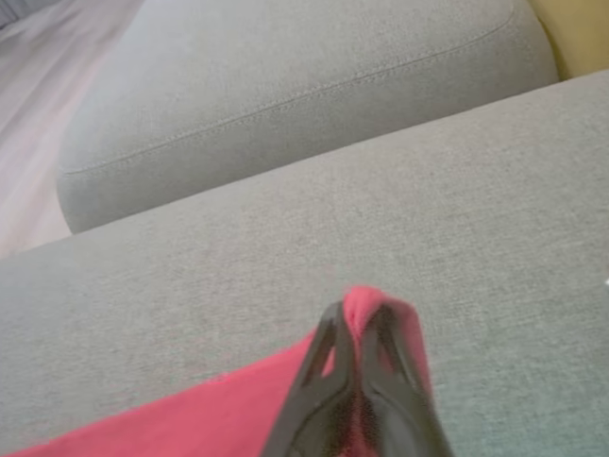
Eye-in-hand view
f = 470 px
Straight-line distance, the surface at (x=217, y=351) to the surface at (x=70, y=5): 3.81m.
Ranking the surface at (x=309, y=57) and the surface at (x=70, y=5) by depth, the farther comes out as the surface at (x=70, y=5).
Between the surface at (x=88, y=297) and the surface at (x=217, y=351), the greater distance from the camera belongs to the surface at (x=88, y=297).
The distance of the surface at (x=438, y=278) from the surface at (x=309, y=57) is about 0.35m.
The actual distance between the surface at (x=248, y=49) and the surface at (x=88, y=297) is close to 0.34m.
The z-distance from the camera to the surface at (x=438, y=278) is 0.19m.
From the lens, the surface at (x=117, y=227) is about 0.34m away.
